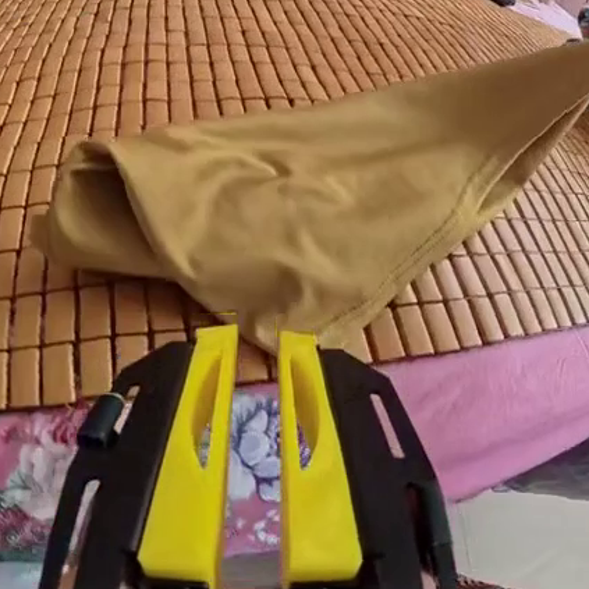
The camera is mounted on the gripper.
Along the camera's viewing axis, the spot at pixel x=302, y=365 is 10.6 cm out.
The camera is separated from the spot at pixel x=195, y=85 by 41.9 cm.
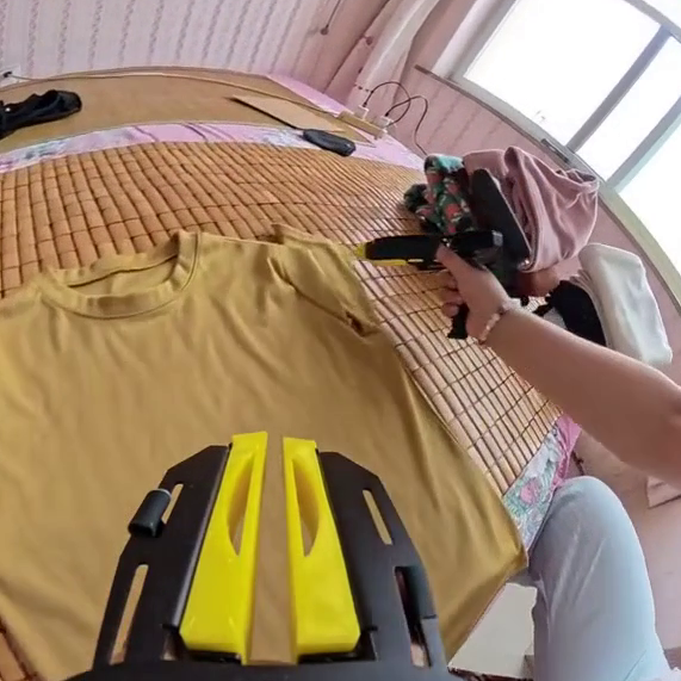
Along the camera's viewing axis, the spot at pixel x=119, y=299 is 35.0 cm out.
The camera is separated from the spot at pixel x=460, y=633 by 27.7 cm.
